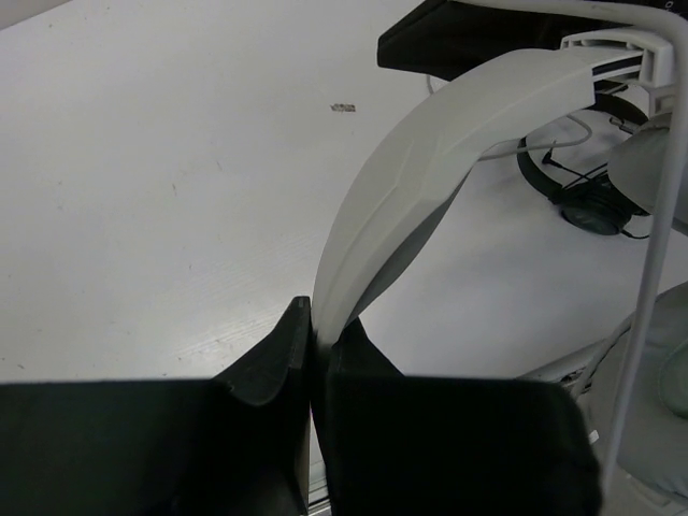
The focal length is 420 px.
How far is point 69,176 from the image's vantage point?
0.548 m

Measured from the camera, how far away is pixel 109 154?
0.550 metres

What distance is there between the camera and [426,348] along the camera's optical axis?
0.492 metres

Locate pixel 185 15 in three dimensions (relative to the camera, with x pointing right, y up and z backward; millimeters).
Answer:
(-217, 338, -573)

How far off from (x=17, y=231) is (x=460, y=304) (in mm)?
569

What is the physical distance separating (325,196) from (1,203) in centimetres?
42.6

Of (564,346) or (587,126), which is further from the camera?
(587,126)

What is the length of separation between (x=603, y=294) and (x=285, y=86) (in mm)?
468

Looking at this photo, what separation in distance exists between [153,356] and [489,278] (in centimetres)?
41.4

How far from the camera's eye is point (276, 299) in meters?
0.510

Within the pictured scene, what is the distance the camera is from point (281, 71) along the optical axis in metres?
0.553

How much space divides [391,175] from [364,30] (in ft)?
1.766

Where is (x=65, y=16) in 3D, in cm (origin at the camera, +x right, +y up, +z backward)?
(-38.9, 34.2, -58.2)

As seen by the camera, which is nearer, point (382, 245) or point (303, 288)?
point (382, 245)

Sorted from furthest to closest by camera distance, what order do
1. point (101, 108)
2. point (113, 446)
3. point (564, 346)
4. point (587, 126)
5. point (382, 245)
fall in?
point (101, 108), point (587, 126), point (564, 346), point (382, 245), point (113, 446)

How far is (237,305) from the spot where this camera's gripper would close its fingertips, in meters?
0.385

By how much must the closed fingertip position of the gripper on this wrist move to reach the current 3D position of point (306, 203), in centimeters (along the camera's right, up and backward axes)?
(-4.0, 8.9, -37.5)

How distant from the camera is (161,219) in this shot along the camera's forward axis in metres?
0.533

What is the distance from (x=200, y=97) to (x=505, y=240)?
0.431m

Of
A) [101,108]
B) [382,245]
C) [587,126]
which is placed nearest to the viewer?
[382,245]

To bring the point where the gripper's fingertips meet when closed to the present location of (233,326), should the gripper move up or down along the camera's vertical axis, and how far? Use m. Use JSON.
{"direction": "down", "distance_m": 0.061}

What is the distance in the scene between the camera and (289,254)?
0.517 m

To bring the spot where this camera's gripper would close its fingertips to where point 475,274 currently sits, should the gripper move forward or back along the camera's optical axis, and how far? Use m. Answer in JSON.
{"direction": "forward", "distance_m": 0.351}

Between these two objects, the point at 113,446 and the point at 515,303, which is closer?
the point at 113,446

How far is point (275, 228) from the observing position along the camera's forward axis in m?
0.522

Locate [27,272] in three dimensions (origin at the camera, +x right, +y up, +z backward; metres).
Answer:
(-0.404, -0.013, -0.532)

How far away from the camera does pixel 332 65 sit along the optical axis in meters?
0.550
